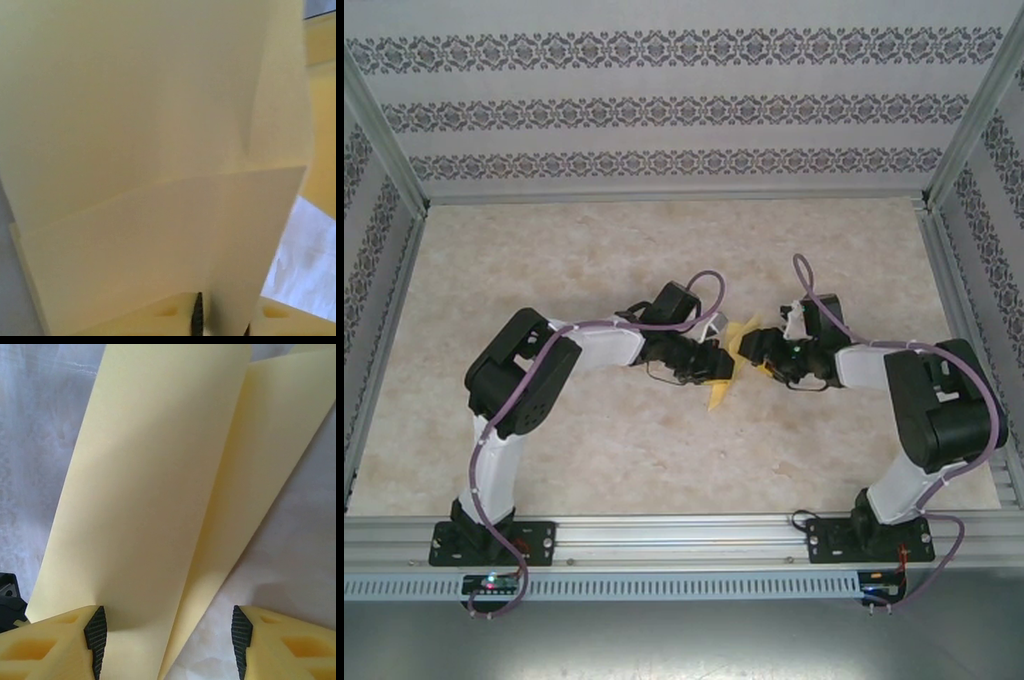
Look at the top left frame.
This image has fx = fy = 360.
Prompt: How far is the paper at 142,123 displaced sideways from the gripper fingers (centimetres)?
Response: It's 2.0 cm to the left.

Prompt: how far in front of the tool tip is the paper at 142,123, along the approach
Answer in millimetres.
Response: 18 mm forward.

